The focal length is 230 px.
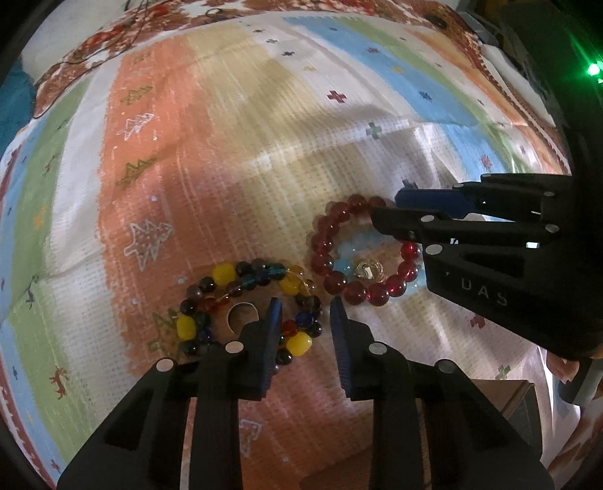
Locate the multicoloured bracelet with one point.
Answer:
[241, 298]

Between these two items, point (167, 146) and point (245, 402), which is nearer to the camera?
point (245, 402)

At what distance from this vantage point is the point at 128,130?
15.3 centimetres

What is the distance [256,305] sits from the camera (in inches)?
5.03

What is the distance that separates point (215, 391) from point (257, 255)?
0.090 m

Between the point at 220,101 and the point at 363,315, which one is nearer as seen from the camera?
the point at 363,315

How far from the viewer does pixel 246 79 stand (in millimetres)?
187

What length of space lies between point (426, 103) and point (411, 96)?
21 mm

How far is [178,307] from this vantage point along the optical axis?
12.0 centimetres

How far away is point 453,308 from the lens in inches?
5.38

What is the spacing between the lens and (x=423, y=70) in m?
0.259

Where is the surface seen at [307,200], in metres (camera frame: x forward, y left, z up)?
(0.149, -0.001, 0.032)

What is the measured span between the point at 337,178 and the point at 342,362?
0.392 feet

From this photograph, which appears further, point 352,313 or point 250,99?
point 250,99

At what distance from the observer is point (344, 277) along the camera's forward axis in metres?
0.127

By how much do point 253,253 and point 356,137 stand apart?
0.121 meters

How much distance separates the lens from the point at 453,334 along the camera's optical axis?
13.3 cm

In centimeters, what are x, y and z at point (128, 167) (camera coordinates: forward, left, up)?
(14.2, 14.7, 6.8)
